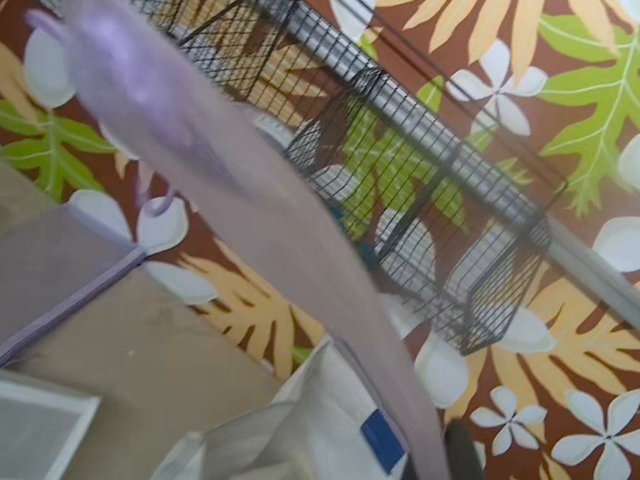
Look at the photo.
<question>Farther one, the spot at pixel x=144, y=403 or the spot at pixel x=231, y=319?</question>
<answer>spot at pixel x=231, y=319</answer>
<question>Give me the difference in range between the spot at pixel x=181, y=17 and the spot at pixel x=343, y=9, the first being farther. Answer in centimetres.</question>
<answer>7.7</answer>
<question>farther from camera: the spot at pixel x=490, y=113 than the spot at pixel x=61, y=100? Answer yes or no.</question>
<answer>No.</answer>
